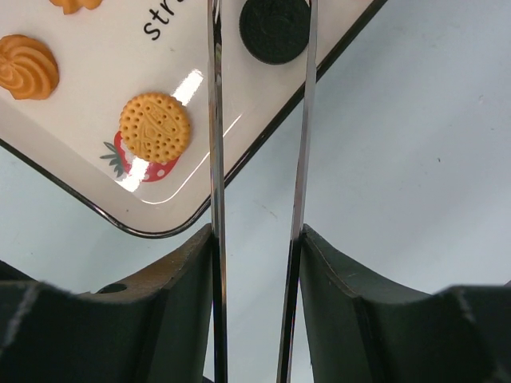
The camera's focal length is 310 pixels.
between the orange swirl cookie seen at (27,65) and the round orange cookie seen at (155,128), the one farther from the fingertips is the orange swirl cookie.
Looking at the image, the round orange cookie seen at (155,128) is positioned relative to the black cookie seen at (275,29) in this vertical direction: down.
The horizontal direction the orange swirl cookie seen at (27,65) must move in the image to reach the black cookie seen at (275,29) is right.
